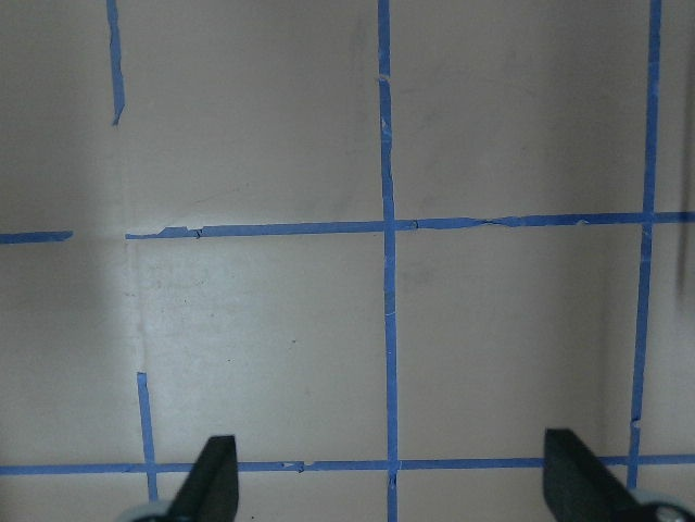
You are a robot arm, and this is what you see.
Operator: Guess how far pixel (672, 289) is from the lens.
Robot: It's roughly 474 millimetres from the lens.
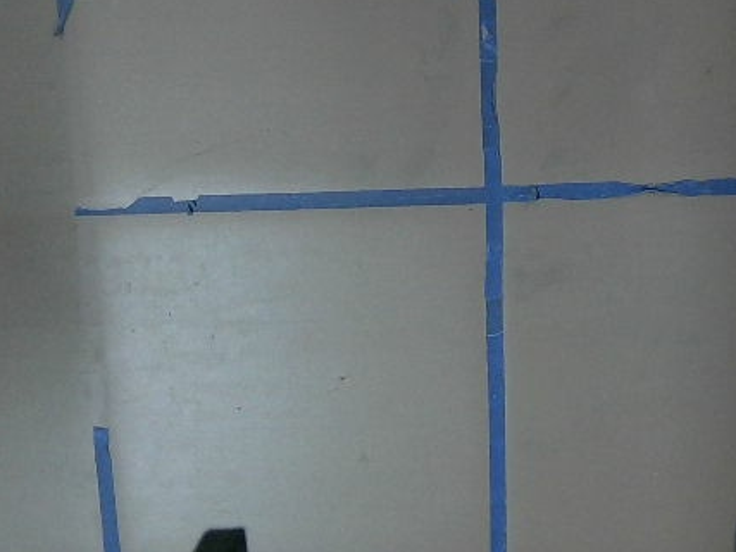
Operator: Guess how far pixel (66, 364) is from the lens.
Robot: It's roughly 515 millimetres from the lens.
